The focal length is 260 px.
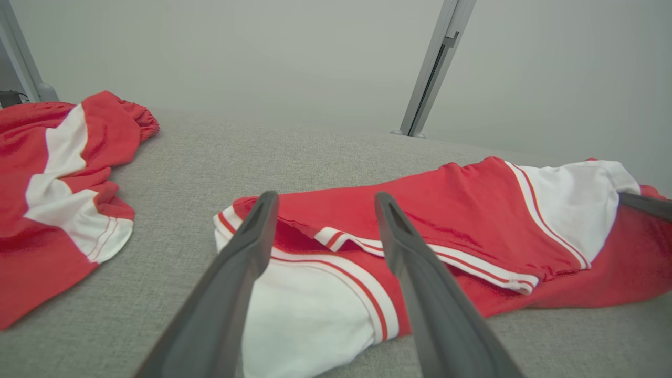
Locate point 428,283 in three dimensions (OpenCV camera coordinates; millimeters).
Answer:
(24, 26, 66)

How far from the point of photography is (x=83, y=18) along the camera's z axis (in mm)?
560

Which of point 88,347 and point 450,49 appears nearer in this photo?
point 88,347

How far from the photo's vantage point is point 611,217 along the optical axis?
0.23 meters

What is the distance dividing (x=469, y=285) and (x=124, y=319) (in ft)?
0.75

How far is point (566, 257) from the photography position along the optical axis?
0.21 metres

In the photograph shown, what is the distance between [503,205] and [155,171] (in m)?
0.35

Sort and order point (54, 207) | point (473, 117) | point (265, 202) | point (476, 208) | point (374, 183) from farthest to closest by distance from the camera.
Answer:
point (473, 117)
point (374, 183)
point (476, 208)
point (54, 207)
point (265, 202)

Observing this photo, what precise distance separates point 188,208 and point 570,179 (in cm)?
38.8

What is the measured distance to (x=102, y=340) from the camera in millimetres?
140

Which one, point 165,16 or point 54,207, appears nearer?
point 54,207

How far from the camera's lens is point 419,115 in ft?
2.35

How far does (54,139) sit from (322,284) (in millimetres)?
287

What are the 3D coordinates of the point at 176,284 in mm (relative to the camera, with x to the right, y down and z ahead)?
(-107, 69, 170)

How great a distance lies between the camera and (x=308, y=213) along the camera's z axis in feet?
0.61

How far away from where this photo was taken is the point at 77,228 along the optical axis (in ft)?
0.58

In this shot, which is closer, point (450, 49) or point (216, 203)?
point (216, 203)

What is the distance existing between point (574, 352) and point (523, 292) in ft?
0.19

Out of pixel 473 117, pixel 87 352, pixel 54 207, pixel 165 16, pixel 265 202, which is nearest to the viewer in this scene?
pixel 265 202

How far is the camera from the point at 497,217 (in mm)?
238

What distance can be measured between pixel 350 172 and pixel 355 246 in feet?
0.44

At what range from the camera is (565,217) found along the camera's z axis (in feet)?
0.80

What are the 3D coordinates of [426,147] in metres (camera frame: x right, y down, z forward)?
(0.140, -0.052, 0.391)
